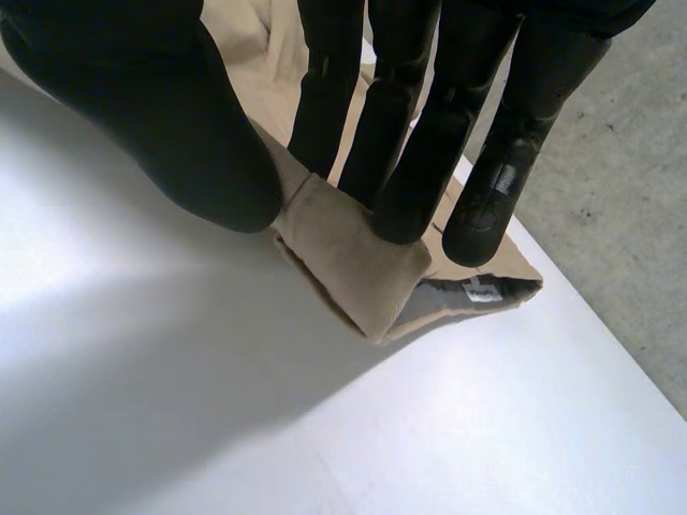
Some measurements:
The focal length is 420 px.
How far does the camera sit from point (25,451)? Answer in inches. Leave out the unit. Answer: 5.1
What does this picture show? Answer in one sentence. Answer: A black robotic hand is over a folded piece of tan fabric, which looks like a garment, on a white surface with a grey floor beyond it.
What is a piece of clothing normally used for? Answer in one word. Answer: Wearing
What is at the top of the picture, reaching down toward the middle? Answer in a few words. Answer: A black robotic hand
